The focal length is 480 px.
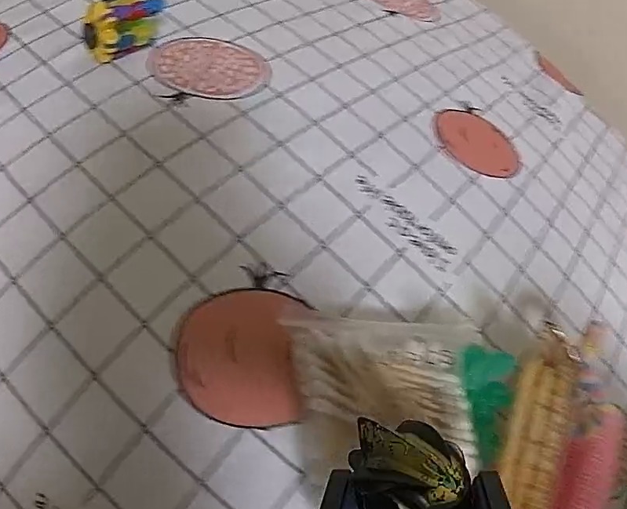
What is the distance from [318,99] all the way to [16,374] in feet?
0.719

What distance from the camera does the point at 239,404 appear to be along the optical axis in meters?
0.182

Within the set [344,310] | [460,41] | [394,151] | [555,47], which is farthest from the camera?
[555,47]

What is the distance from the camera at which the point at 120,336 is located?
0.599 ft

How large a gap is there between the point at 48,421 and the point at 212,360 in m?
0.072

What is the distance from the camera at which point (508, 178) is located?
30.9 centimetres

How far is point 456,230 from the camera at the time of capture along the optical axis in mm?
266

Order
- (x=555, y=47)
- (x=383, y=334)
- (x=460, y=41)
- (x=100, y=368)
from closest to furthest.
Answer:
(x=100, y=368), (x=383, y=334), (x=460, y=41), (x=555, y=47)

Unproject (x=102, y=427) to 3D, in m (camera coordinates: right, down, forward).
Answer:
(-0.083, 0.060, 0.163)

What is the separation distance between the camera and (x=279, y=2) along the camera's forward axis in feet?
1.094

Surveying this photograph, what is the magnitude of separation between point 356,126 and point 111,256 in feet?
0.522

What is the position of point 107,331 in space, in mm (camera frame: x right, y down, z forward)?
(-84, 27, 182)

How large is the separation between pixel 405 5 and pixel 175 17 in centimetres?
20.7

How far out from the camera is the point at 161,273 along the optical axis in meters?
0.201

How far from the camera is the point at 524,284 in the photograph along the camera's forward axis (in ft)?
0.865

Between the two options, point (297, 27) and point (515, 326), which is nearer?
point (515, 326)

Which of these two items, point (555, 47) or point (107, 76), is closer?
point (107, 76)

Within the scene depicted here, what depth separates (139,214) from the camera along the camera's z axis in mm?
212

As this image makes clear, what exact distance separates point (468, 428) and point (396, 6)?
1.186 feet

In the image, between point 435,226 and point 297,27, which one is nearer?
point 435,226

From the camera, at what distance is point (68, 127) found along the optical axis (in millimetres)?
226

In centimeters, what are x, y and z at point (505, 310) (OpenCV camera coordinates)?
(10.5, 2.9, 24.9)

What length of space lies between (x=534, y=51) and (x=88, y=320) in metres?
0.464
